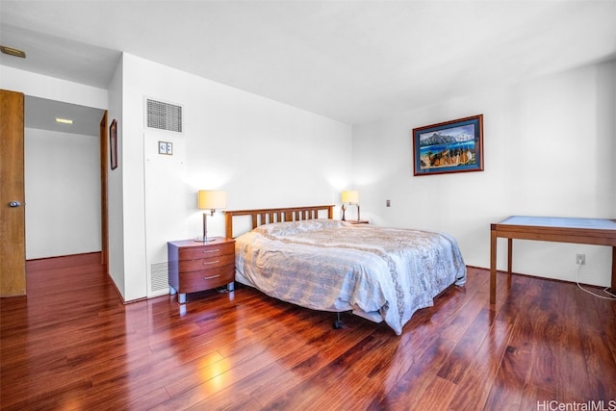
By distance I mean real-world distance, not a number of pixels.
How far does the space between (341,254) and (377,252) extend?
0.31 m

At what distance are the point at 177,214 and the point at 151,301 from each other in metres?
0.96

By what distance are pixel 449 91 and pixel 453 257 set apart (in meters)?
2.34

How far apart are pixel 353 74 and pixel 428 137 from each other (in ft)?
6.13

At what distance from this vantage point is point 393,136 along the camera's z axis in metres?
4.88

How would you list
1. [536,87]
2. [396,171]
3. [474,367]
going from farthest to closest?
[396,171] → [536,87] → [474,367]

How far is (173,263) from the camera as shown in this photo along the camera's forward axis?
2.83m

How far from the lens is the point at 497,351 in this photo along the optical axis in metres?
1.82

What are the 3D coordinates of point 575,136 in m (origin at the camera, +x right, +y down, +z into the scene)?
(3.17, -0.82, 3.18)

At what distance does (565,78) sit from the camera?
322 cm

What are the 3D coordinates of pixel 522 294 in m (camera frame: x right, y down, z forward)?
(2.31, 0.96, 2.89)

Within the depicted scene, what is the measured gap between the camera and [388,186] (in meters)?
4.96

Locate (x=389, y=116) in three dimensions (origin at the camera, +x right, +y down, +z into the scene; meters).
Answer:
(1.50, -1.63, 4.93)

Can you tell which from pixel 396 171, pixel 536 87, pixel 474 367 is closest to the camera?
pixel 474 367

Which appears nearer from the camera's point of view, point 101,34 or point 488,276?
point 101,34

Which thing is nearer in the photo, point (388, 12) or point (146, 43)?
point (388, 12)

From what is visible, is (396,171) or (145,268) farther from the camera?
(396,171)

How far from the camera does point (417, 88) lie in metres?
3.65

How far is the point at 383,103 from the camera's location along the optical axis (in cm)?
426

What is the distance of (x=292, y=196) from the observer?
14.3ft

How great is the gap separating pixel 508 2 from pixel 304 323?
3.01 meters

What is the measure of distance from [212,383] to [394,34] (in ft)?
9.95

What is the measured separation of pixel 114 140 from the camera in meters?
3.19
